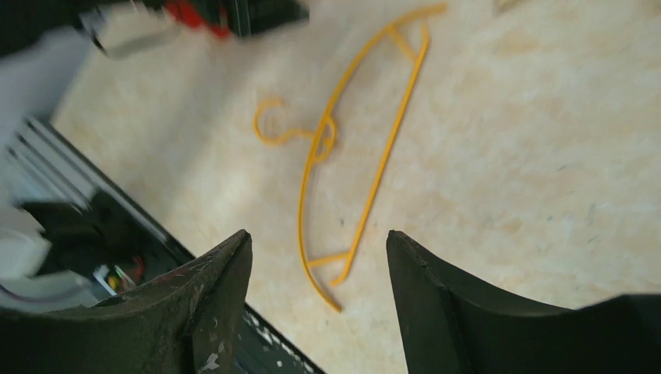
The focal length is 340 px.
Q: Measure the spot at pixel <424, 178> to the spot at pixel <171, 68>, straight line. I need it in cm.
A: Close to 41.0 cm.
Q: Depth-wise, which is further back, the spot at pixel <515, 257> or the spot at pixel <301, 170>?
A: It would be the spot at pixel <301, 170>.
Q: Compute the depth of the spot at pixel <425, 212> in camera coordinates. I need it in cm.
A: Estimated at 39.9 cm.
